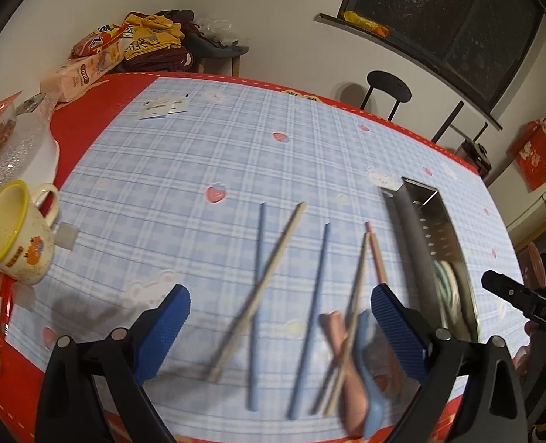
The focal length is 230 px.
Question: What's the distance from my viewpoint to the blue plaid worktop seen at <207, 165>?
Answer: Roughly 11.6 inches from the viewpoint.

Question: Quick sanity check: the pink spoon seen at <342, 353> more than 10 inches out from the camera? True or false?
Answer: false

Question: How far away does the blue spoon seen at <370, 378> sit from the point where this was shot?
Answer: 7.0 inches from the camera.

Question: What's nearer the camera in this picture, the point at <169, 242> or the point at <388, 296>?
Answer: Going with the point at <388, 296>.

